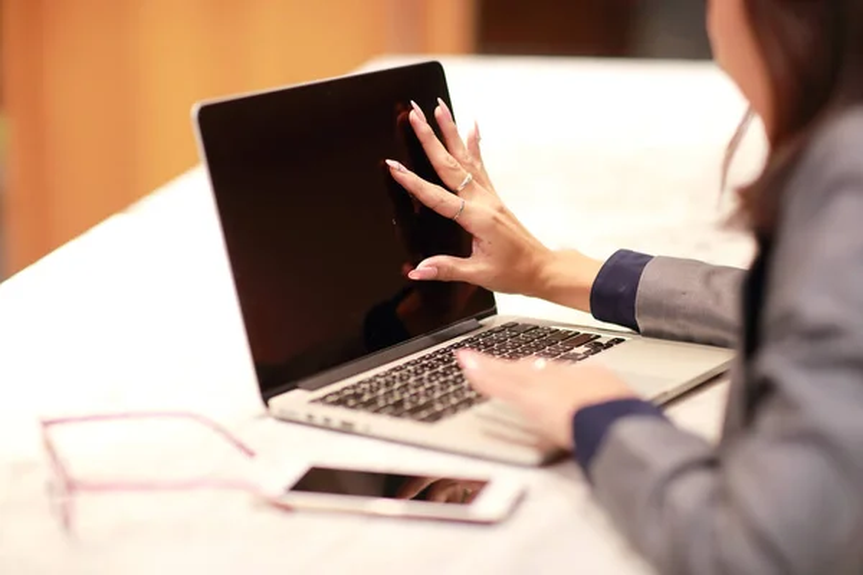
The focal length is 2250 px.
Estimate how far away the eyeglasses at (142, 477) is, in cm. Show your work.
Edges: (55, 484), (250, 447)
Actual span ≈ 13.1 cm
Span in pixels = sqrt((250 - 55)^2 + (484 - 447)^2) = 198 px
Distance = focal length * actual span / span in pixels = 2250 * 13.1 / 198 = 148.9 cm
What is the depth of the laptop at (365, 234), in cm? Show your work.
Edges: (249, 348), (731, 352)
Actual span ≈ 35.2 cm
Span in pixels = sqrt((731 - 249)^2 + (352 - 348)^2) = 482 px
Distance = focal length * actual span / span in pixels = 2250 * 35.2 / 482 = 164.3 cm
